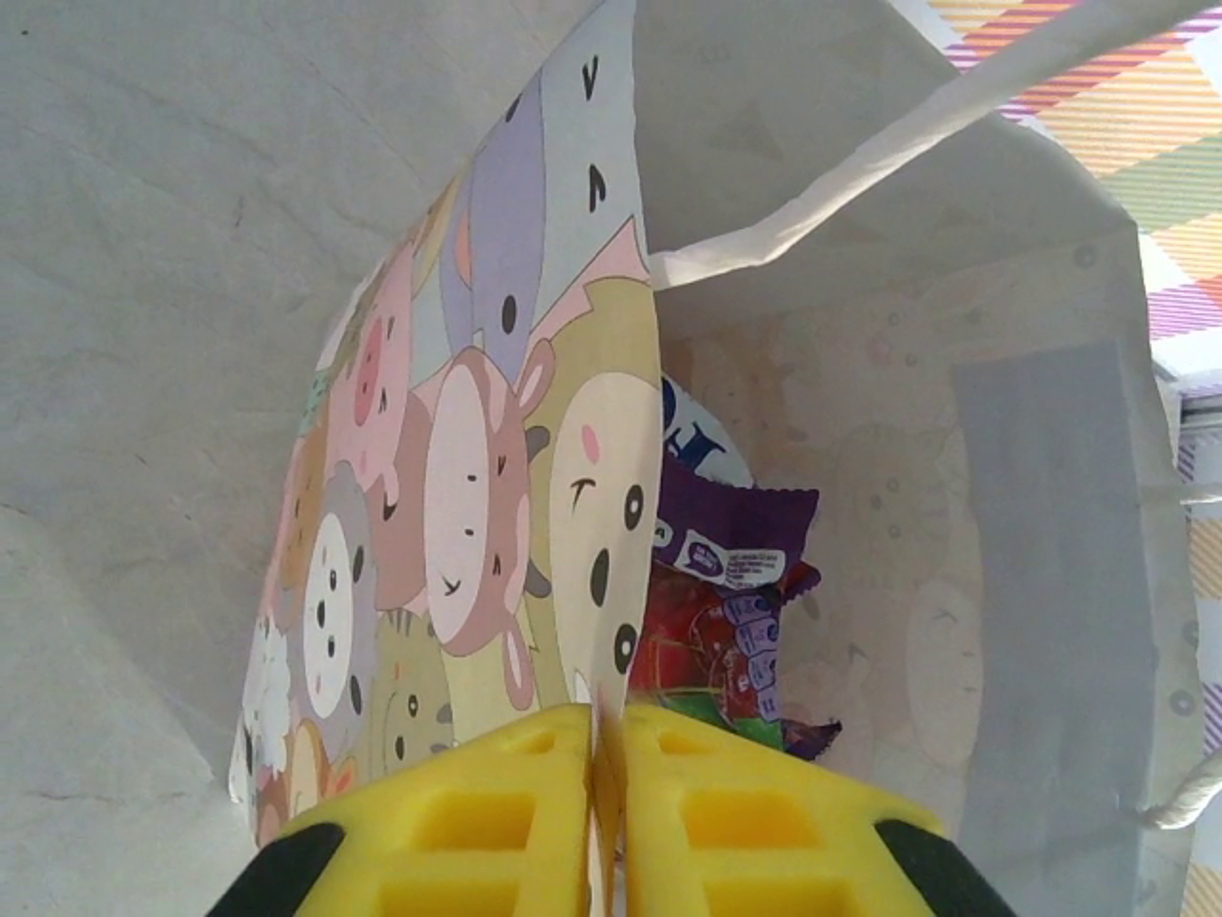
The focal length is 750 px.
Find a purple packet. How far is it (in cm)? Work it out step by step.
Pixel: (732, 535)
Edges: (716, 582), (738, 487)
Apparent size = √((738 − 716)² + (582 − 487)²) = 98 px
Real size ≈ 2.7 cm
Depth = focal length × real size ÷ apparent size = 750 × 2.7 ÷ 98 = 20.7 cm
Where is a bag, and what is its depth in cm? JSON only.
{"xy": [936, 367], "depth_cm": 21.5}
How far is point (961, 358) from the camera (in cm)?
20.8
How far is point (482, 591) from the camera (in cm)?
12.3
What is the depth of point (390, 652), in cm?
15.8
